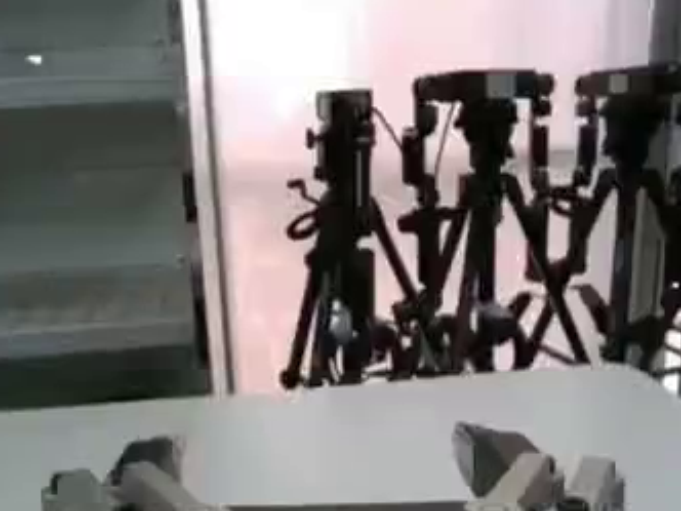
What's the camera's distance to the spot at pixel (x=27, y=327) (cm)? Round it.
103
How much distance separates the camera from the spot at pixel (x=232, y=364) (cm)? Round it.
145
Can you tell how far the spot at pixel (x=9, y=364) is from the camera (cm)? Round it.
133
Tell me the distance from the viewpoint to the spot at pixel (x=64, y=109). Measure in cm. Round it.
129
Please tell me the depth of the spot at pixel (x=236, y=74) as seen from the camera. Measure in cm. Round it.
146
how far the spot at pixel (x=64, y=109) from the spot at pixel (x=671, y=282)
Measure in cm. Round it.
116
